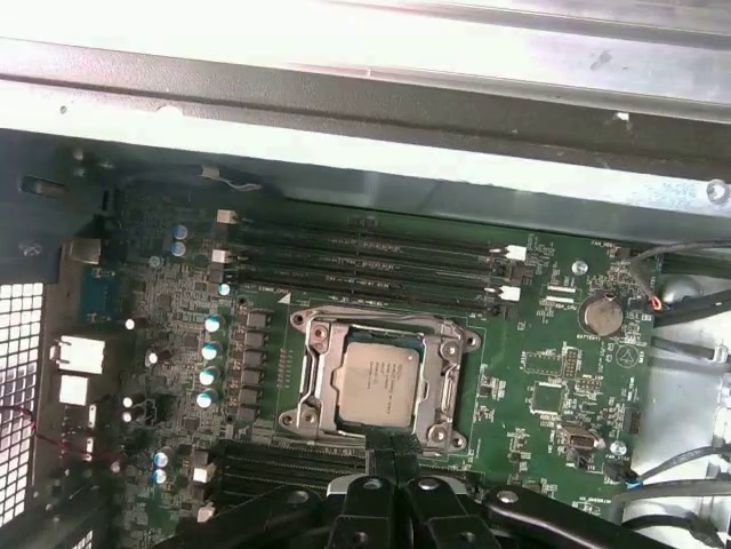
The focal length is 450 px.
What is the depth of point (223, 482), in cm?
24.8
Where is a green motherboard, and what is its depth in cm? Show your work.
Position in the image: (544, 309)
Opposite edges: (130, 367), (650, 329)
Size in pixels = √((650 - 130)² + (367 - 329)²) = 521 px
Real size ≈ 29.1 cm
Depth = focal length × real size / size in pixels = 450 × 29.1 / 521 = 25.1 cm
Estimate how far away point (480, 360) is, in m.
0.249
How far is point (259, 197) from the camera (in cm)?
24.7
